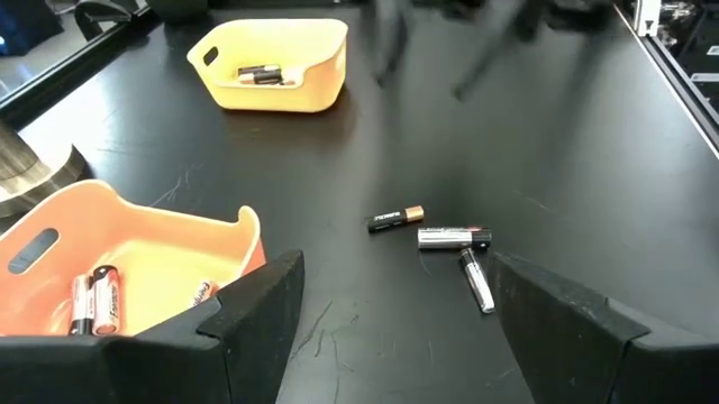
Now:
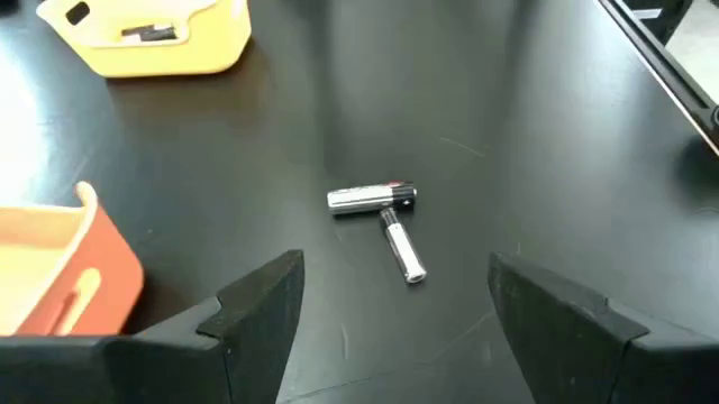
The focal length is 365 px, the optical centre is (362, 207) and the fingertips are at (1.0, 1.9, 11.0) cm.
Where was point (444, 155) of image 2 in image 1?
[514, 205]
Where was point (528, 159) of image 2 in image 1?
[587, 217]
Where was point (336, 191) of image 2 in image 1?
[425, 228]
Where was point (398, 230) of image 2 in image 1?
[475, 268]
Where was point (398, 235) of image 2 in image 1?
[475, 272]
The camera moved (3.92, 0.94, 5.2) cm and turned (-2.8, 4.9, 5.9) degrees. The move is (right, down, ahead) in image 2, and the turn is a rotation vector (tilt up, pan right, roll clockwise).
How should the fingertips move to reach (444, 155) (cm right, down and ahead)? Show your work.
Match in image 1: (514, 205)
Lens distortion: small
With the camera's turn undone = (514, 205) rotated by (2.8, -4.9, -5.9) degrees = (477, 174)
Shift in x = 477 − 444 = 33 px
Pixels from centre = 477 − 362 = 115 px
Depth = (focal length × move right − pixels from centre × move ahead) / shift = (365 × 3.92 − 115 × 5.2) / 33 = (1430.8 − 598) / 33 = 832.8 / 33 = 25.2 cm
Right of the camera = (x − centre x) × depth / focal length = (444 − 362) × 25.2 / 365 = 5.7 cm
Down from the camera = (y − centre y) × depth / focal length = (155 − 207) × 25.2 / 365 = -3.6 cm
Offset = (right, down, depth) − fingertips = (5.7, -3.6, 25.2) − (1.0, 1.9, 11.0) = (4.7, -5.5, 14.2) cm
Between the fingers? no
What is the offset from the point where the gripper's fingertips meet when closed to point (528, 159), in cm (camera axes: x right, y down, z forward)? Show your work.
Match in image 1: (587, 217)
Lens distortion: small
With the camera's turn undone = (587, 217) rotated by (2.8, -4.9, -5.9) degrees = (545, 179)
Shift in y = 179 − 159 = 20 px
Pixels from centre = 179 − 207 = -28 px
Depth = (focal length × move down − pixels from centre × move ahead) / shift = (365 × 0.94 − (-28) × 5.2) / 20 = (343.1 − (-145.6)) / 20 = 488.7 / 20 = 24.4 cm
Right of the camera = (x − centre x) × depth / focal length = (528 − 362) × 24.4 / 365 = 11.1 cm
Down from the camera = (y − centre y) × depth / focal length = (159 − 207) × 24.4 / 365 = -3.2 cm
Offset = (right, down, depth) − fingertips = (11.1, -3.2, 24.4) − (1.0, 1.9, 11.0) = (10.1, -5.1, 13.4) cm
Between the fingers? no
